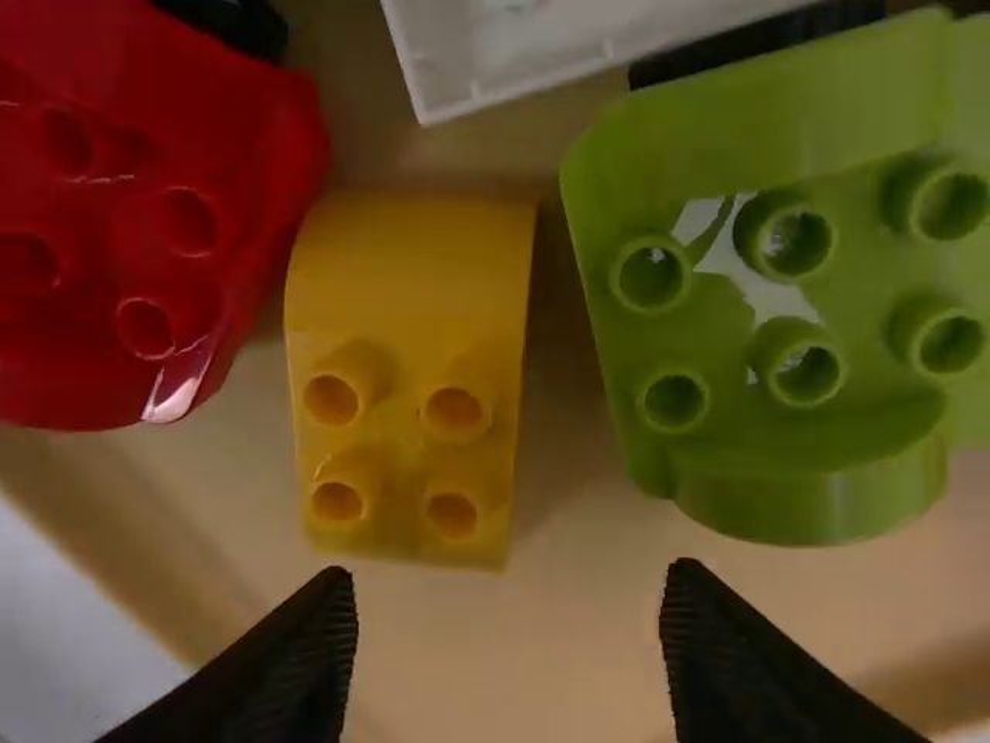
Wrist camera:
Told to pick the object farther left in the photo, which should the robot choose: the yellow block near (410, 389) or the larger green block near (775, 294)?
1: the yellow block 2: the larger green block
1
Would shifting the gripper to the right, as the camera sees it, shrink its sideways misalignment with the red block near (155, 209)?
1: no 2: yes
1
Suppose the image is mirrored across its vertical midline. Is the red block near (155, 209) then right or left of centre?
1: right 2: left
1
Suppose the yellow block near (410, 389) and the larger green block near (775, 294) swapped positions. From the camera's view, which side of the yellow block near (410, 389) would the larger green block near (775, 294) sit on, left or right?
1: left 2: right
1
